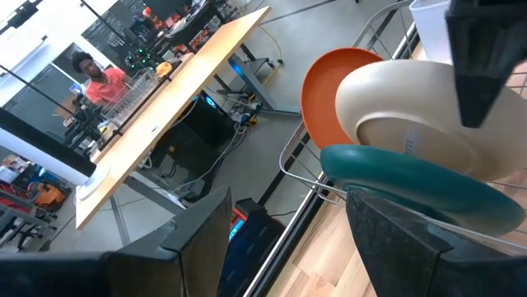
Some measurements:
Gust hitting the green plate at x=459, y=201 on its outward-facing side: would it move left or right in the photo?
=> left
Which way, left or right, should the white bowl at x=396, y=103 be pushed, as seen from the camera, to bring it to the middle of the picture?
=> left
